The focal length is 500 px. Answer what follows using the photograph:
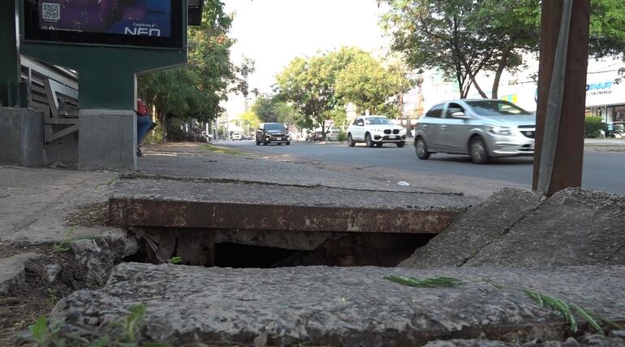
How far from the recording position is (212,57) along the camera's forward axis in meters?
23.7

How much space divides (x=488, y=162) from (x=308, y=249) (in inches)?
319

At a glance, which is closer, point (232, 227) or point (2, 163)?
point (232, 227)

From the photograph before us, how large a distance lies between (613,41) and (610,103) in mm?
24883

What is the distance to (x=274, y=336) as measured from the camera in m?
1.58

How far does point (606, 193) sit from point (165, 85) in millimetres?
16102

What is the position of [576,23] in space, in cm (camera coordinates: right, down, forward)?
(188, -107, 359)

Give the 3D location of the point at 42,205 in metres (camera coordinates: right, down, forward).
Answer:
(-2.02, 0.24, 3.76)

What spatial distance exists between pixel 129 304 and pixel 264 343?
0.51m

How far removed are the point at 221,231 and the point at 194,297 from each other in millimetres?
1653

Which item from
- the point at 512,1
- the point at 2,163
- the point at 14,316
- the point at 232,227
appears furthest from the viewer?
the point at 512,1

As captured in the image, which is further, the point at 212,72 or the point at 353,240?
the point at 212,72

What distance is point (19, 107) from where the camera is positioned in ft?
20.4

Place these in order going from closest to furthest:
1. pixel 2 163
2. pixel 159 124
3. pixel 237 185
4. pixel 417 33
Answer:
pixel 237 185
pixel 2 163
pixel 417 33
pixel 159 124

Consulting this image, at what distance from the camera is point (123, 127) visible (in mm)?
6152

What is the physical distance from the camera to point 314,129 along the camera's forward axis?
178ft

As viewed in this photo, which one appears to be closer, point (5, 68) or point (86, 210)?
point (86, 210)

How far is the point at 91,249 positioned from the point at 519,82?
4528cm

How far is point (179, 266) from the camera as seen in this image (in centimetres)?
233

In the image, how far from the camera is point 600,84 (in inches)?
1529

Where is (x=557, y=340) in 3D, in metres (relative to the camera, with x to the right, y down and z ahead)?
(0.84, 0.57, 1.73)

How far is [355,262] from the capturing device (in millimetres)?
3881

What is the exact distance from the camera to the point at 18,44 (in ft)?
21.1
